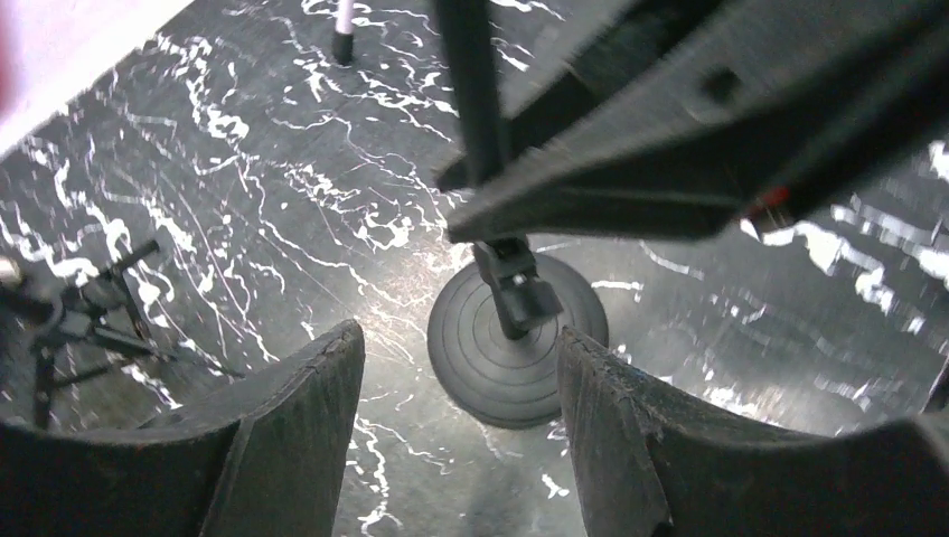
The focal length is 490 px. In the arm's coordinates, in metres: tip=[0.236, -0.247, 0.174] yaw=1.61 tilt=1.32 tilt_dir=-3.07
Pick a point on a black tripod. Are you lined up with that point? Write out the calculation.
Black tripod: pixel (67, 318)
Spot straight below the gripper: (494, 408)
Offset right in the image ≈ -0.229 m
Offset up in the image ≈ 0.040 m
Image right, in the arm's axes = (cos(yaw), sin(yaw)) = (cos(1.61), sin(1.61)) = (-0.039, 0.999)
Image up, in the arm's axes = (-sin(yaw), cos(yaw)) = (-0.999, -0.039)
Move = offset right * image right + offset up * image up = -0.229 * (-0.039, 0.999) + 0.040 * (-0.999, -0.039) = (-0.031, -0.230) m
Target = tip + move = (0.236, -0.247) + (-0.031, -0.230) = (0.205, -0.477) m
Length of the move = sqrt((-0.031)^2 + (-0.230)^2) = 0.232 m
Lined up (within 0.02 m)? 0.232 >= 0.02, so no
